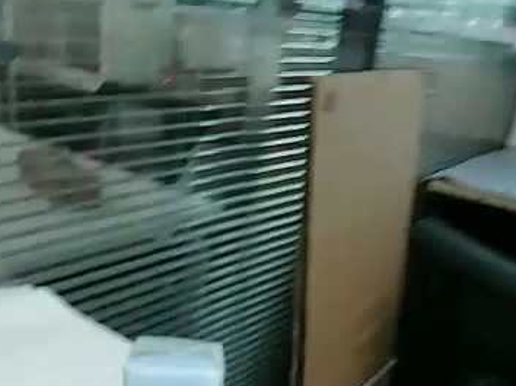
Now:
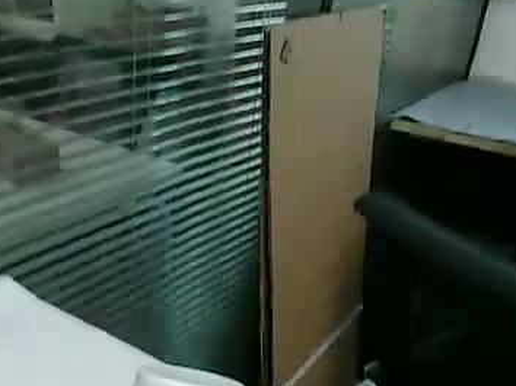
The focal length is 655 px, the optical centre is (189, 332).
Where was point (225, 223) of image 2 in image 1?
[260, 265]
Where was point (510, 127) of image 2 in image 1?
out of view
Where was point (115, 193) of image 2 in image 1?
[156, 222]
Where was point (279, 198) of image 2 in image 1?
[315, 243]
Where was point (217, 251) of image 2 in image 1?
[251, 291]
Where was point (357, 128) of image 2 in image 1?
[396, 183]
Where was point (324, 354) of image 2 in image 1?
out of view
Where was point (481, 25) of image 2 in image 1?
out of view
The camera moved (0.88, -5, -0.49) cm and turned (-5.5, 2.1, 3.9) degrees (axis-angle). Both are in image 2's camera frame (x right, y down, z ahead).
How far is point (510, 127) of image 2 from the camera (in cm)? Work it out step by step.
Same point in image 1: out of view, so can't triangulate
Depth by eye ≈ 147.6 cm
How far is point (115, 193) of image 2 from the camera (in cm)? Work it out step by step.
Same point in image 1: (156, 222)
Lens distortion: small
Without the rotation = (156, 222) rotated by (5.5, -2.1, -3.9) degrees = (121, 159)
Disparity in y = 159 - 193 = -34 px
Pixels from centre = 159 - 332 = -173 px
Depth = (focal length * move down - pixels from centre * move ahead) / disparity = (655 * (-5) - (-173) * (-0.49)) / (-34) = (-3275 - 84.77) / (-34) = -3359.77 / (-34) = 98.8 cm
